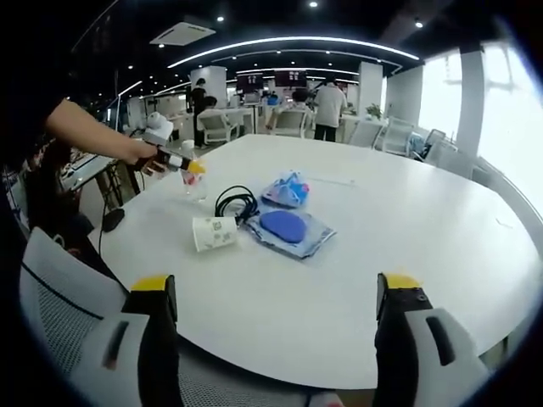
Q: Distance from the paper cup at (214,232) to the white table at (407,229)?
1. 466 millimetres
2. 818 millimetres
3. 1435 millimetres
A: 1. 466 millimetres
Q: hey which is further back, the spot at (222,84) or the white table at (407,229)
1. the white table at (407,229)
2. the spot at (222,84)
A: 2. the spot at (222,84)
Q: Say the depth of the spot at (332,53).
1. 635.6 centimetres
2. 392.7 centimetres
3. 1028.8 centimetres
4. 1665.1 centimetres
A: 2. 392.7 centimetres
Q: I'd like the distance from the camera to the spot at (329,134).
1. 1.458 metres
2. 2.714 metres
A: 2. 2.714 metres
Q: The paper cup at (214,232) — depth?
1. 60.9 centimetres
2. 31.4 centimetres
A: 2. 31.4 centimetres
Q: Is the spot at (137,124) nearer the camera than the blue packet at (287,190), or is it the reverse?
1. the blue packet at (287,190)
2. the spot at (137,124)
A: 1. the blue packet at (287,190)
